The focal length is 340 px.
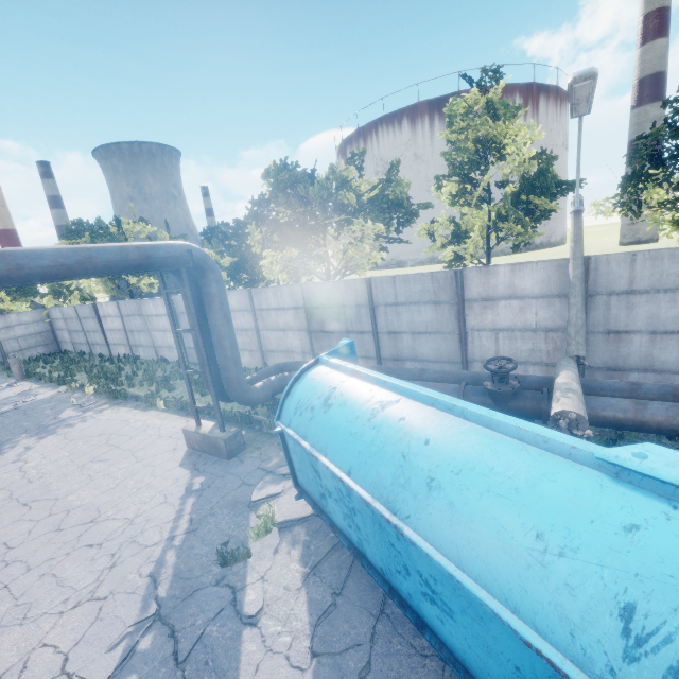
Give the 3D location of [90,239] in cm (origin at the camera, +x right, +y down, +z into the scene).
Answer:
(-1553, -626, 2119)

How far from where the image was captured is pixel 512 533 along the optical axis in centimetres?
253

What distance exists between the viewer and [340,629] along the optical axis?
14.0 ft

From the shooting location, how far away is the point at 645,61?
46500 mm

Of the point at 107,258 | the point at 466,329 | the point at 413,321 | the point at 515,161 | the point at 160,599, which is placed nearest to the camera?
the point at 160,599

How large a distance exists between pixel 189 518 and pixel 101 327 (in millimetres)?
20910

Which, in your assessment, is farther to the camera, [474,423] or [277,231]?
[277,231]

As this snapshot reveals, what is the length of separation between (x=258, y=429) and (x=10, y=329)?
1068 inches

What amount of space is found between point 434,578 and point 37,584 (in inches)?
262

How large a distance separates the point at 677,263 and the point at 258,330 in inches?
522

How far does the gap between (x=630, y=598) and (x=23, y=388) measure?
24.5 meters

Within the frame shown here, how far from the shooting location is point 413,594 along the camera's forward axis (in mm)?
3596

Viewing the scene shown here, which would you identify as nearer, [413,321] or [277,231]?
[413,321]

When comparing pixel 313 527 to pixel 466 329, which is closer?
pixel 313 527

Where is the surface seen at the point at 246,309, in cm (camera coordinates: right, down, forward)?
(-408, -133, 1491)

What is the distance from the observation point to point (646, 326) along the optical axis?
793 centimetres

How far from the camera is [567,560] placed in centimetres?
224

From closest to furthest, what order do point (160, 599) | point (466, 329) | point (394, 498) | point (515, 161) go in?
point (394, 498), point (160, 599), point (466, 329), point (515, 161)

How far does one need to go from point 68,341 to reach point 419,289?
28647mm

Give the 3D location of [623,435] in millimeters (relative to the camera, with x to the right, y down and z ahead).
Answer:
(5972, 2021, 7145)

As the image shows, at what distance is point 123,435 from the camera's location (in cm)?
1077

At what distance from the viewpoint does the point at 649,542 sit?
2.08 meters

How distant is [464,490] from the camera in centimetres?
295
